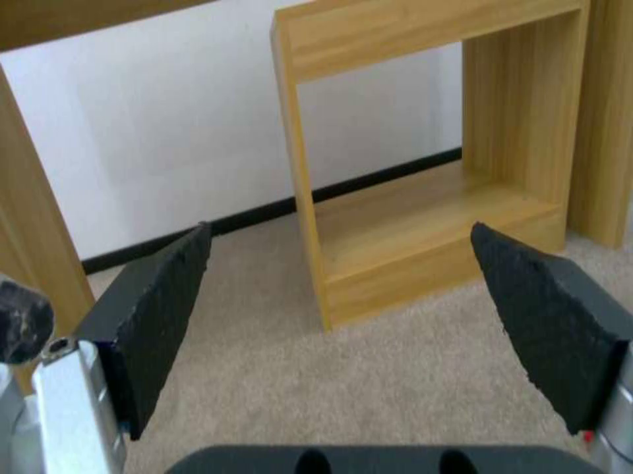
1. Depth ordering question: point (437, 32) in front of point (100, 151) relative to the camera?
yes
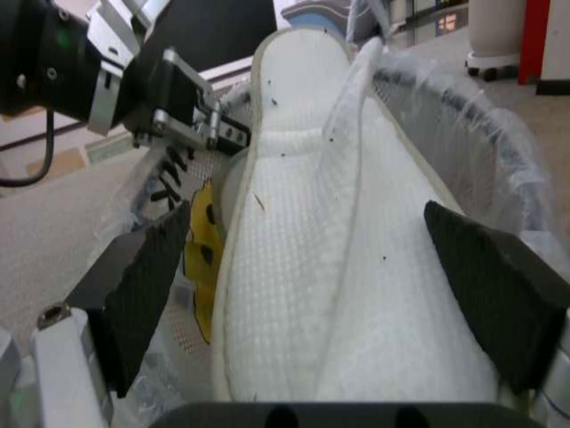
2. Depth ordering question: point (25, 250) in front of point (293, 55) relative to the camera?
no
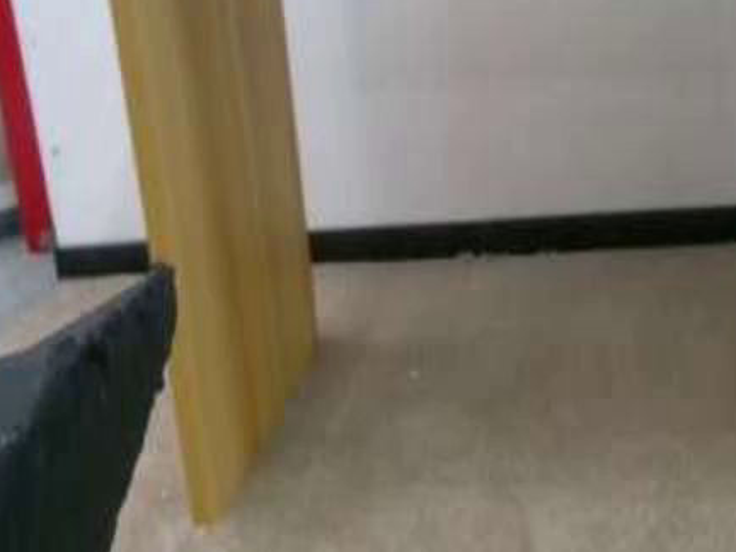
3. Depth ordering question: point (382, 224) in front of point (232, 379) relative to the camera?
no
